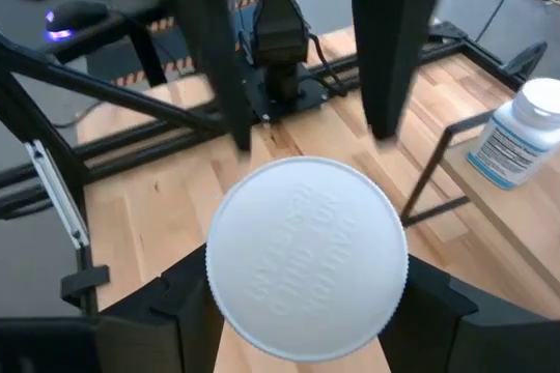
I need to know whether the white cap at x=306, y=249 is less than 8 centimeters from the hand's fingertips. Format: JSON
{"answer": true}
